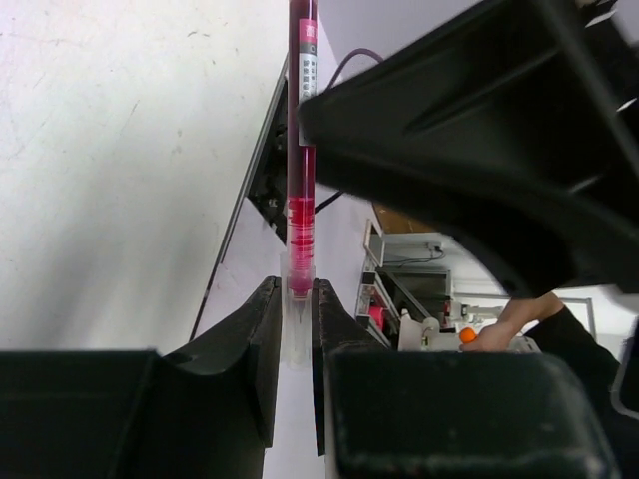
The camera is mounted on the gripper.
| the surface at (328, 78) range from camera | 0.706 metres. |
| the surface at (52, 329) vs the red pen seen at (302, 150) nearer | The red pen seen at (302, 150). |
| depth of the surface at (311, 158) | 0.136 metres. |
